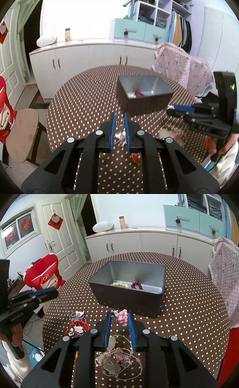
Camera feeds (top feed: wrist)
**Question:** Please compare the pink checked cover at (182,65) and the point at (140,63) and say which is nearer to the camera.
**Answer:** The nearer one is the pink checked cover at (182,65).

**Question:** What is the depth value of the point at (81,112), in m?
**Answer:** Depth: 0.222 meters.

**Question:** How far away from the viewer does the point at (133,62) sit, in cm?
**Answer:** Around 101.0 centimeters.

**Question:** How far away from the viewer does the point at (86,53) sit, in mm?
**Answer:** Maybe 821 millimeters.

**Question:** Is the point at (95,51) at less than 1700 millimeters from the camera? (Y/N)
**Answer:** Y.

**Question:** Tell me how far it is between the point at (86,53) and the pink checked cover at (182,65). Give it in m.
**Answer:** 0.965 meters or so.

